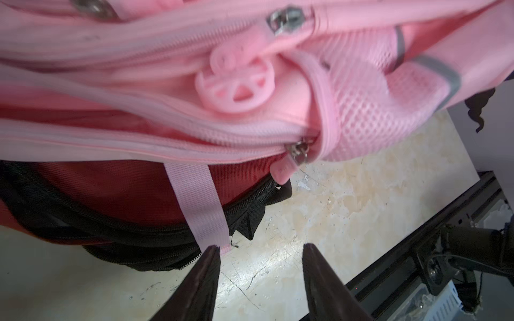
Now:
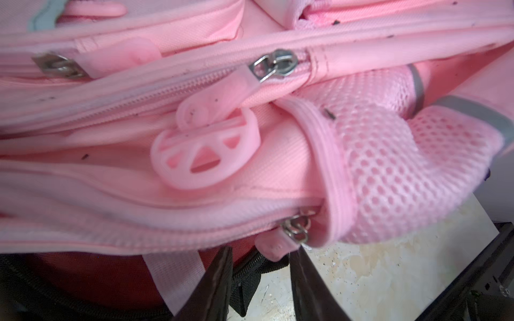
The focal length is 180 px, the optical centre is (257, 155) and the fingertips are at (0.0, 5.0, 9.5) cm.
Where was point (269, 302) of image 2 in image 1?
[272, 231]
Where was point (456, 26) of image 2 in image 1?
out of view
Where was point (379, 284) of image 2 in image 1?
[368, 218]
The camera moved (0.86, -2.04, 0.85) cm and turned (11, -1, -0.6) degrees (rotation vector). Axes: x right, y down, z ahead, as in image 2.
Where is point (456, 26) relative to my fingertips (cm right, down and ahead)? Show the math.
Same point in image 1: out of view, so can't triangulate
Estimated depth ≈ 7.8 cm
Right of the camera ≈ 8.6 cm
Down from the camera ≈ -5.3 cm
Offset = (right, down, depth) − fingertips = (8.6, -5.3, 7.8) − (0.0, 5.0, 9.5) = (8.6, -10.3, -1.7) cm
Is that point where the fingertips would close? no
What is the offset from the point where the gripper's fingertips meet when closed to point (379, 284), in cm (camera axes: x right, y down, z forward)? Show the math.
Same point in image 1: (368, 218)
Lens distortion: small, but non-square pixels can throw off triangulation
Estimated depth ≈ 25.3 cm
Right of the camera ≈ 17.2 cm
Down from the camera ≈ 17.1 cm
Offset = (right, down, depth) − fingertips = (17.2, 17.1, 25.3) − (0.0, 5.0, 9.5) = (17.2, 12.1, 15.8) cm
Is that point where the fingertips would close? no
